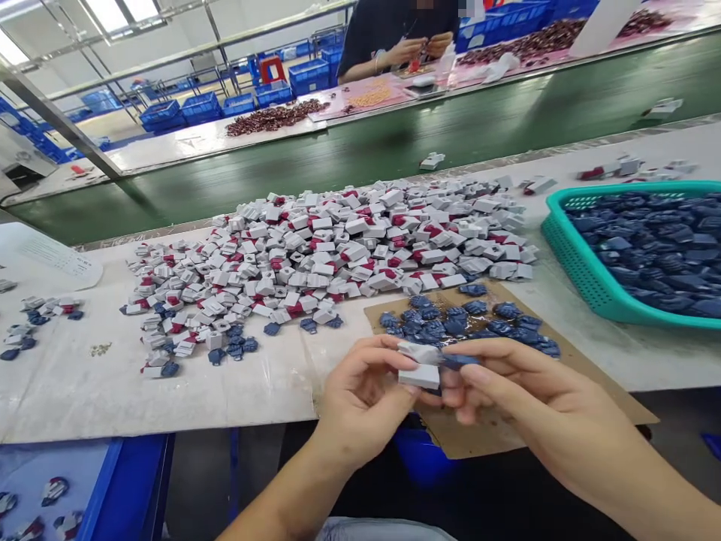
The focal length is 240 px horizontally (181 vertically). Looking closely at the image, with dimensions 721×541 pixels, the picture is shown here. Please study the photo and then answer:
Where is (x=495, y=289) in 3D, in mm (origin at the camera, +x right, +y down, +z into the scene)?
(143, 29, 336)

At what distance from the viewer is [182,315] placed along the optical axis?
0.258 m

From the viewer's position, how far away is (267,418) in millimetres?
216

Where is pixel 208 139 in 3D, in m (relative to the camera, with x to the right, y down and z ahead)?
(-0.520, -0.624, 0.726)

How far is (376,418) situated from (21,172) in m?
1.705

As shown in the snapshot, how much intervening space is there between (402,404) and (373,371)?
0.156 ft

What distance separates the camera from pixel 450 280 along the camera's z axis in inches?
12.71

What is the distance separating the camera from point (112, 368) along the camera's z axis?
22.1 cm

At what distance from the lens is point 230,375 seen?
0.235m

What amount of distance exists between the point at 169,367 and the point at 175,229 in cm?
35.3

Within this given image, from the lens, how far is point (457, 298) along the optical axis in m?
0.325

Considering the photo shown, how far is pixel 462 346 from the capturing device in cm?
19.1

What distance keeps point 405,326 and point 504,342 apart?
102 mm

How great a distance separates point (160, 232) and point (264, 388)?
436mm

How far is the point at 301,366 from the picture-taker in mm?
253

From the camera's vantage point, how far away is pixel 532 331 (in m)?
0.285

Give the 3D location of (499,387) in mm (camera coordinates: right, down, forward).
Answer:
(74, 89, 169)
